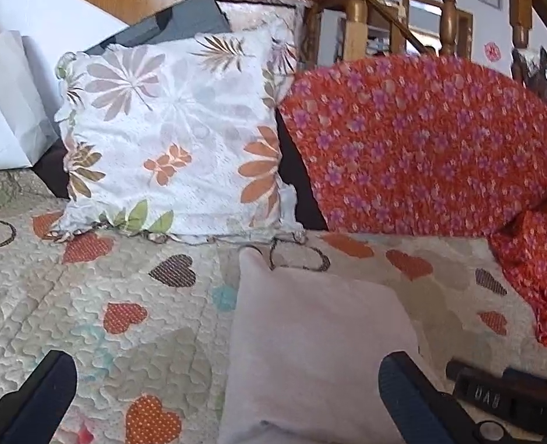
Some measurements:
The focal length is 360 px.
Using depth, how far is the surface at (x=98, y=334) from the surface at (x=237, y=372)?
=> 7.6 inches
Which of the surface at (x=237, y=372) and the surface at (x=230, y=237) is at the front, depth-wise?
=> The surface at (x=237, y=372)
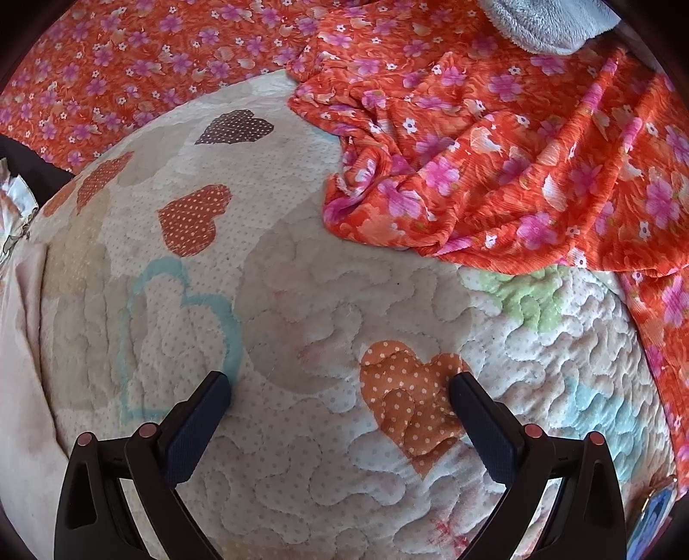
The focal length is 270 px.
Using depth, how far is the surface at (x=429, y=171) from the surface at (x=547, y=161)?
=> 3.1 inches
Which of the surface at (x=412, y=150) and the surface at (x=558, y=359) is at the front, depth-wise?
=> The surface at (x=558, y=359)
